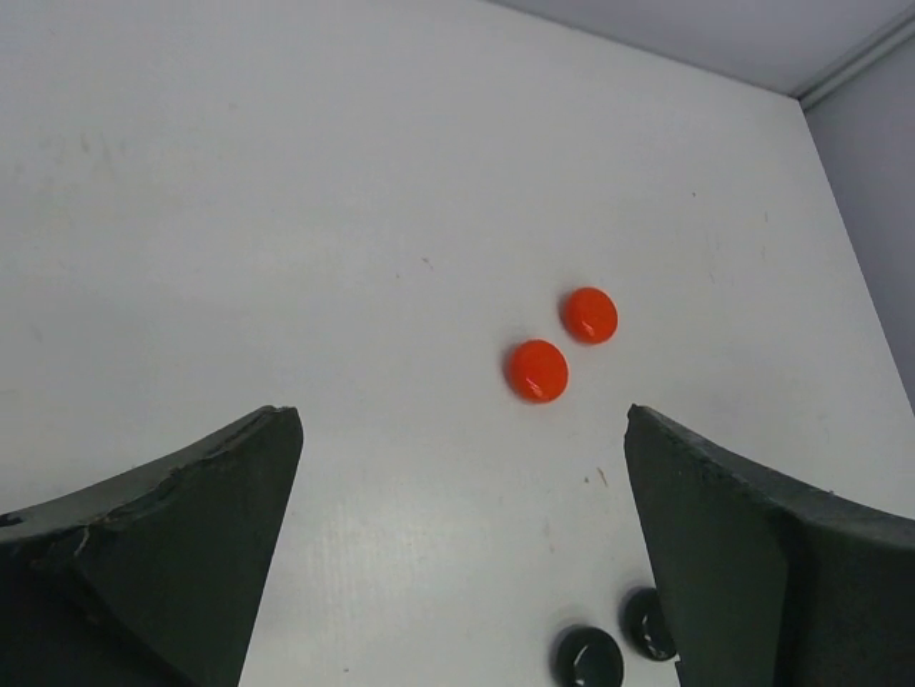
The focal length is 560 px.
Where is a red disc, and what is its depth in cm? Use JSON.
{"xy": [538, 371], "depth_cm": 41.8}
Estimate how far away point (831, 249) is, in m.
0.69
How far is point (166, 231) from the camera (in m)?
0.35
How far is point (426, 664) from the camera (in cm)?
33.9
